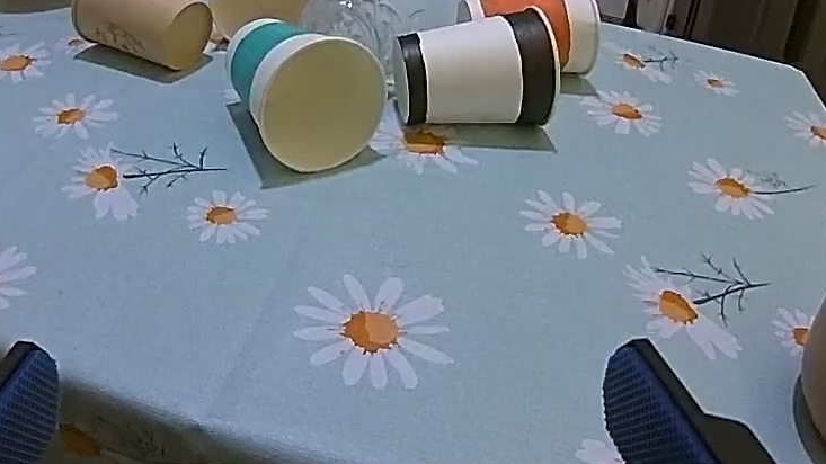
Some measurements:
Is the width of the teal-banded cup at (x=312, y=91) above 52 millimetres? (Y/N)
Y.

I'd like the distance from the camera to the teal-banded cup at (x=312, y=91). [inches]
I'd say 14.2 inches.

